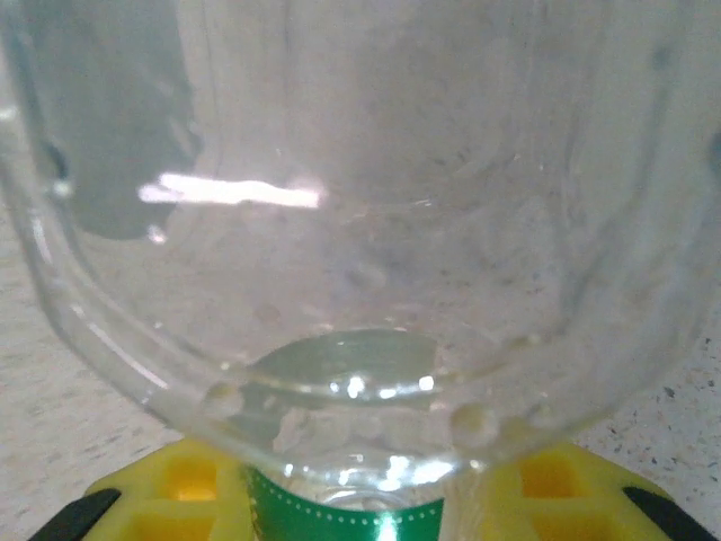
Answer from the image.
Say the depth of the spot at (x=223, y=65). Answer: Approximately 154 millimeters
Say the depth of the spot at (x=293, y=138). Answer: Approximately 156 millimeters
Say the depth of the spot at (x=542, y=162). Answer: Approximately 146 millimeters
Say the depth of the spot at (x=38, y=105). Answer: Approximately 169 millimeters
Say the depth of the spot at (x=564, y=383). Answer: Approximately 161 millimeters
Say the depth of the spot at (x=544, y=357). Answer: Approximately 160 millimeters
